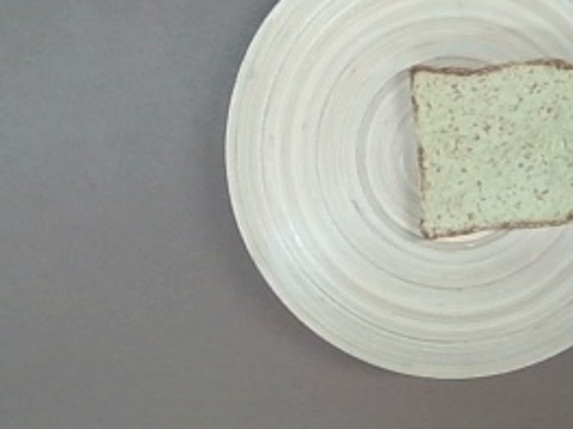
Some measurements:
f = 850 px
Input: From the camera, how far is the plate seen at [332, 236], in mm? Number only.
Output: 591
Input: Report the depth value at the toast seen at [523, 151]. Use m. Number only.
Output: 0.545
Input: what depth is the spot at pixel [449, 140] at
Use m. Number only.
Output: 0.558
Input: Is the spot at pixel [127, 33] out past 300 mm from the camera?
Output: Yes
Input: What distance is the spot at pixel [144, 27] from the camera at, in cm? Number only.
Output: 61.1
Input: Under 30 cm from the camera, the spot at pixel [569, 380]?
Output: No
